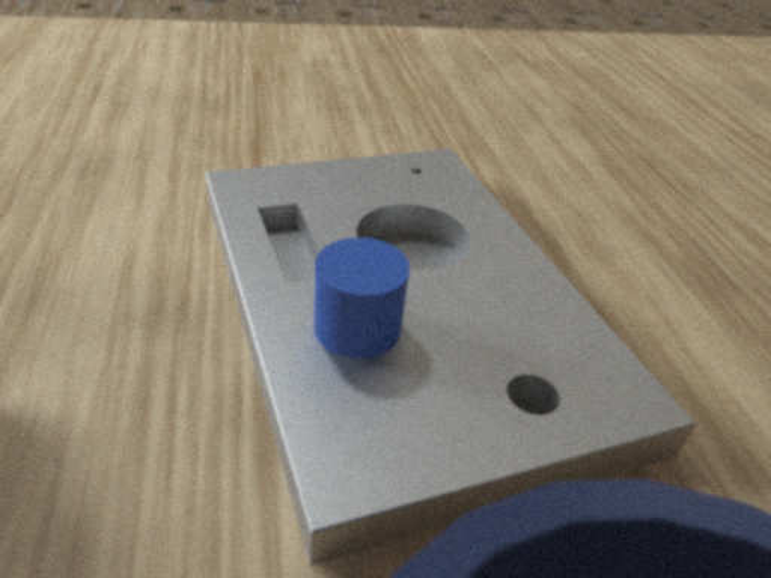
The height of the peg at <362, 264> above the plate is 2.8 centimeters.
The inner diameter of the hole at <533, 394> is 1.8 centimeters.
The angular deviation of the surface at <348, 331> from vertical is 0°.
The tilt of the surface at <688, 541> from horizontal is 90°.
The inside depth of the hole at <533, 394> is 1.3 centimeters.
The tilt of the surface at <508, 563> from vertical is 0°.
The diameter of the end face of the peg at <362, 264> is 3.1 centimeters.
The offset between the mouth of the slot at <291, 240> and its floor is 1.1 centimeters.
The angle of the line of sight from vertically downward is 51°.
